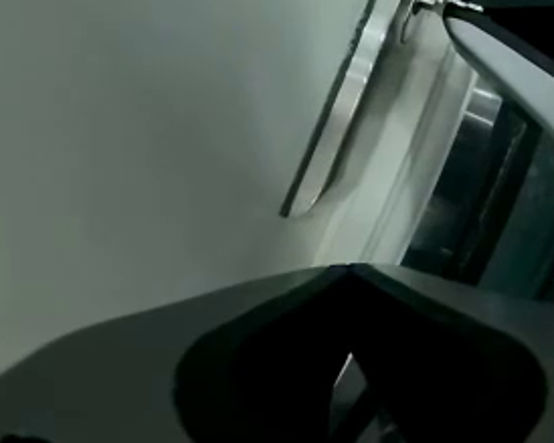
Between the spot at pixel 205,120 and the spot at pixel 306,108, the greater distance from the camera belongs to the spot at pixel 306,108.
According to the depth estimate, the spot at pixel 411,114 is 18.6cm from the camera.
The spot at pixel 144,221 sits 8.1cm from the camera.
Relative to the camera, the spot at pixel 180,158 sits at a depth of 8.0cm.
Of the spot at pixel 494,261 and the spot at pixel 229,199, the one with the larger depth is the spot at pixel 494,261.
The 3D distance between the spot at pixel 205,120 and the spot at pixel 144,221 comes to 3.1cm.
